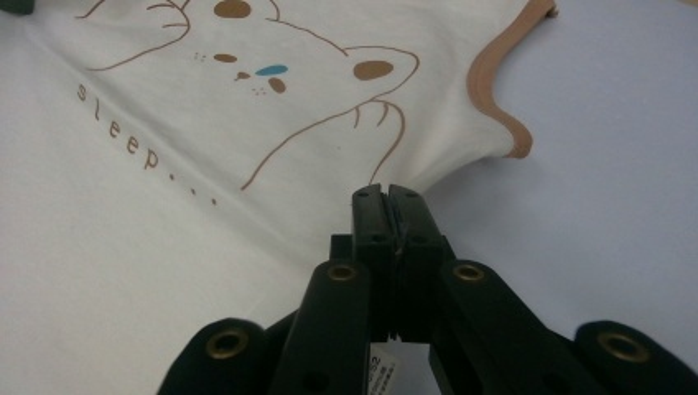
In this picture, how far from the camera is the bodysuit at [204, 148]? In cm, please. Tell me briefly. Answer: About 17.1 cm.
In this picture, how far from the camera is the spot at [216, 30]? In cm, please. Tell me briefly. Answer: About 21.5 cm.
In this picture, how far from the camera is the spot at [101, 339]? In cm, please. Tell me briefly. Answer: About 13.4 cm.
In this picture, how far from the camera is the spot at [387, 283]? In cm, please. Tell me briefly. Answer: About 8.0 cm.
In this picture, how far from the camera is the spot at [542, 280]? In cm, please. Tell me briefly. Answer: About 13.9 cm.
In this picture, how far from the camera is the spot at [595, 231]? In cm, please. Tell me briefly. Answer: About 14.7 cm.
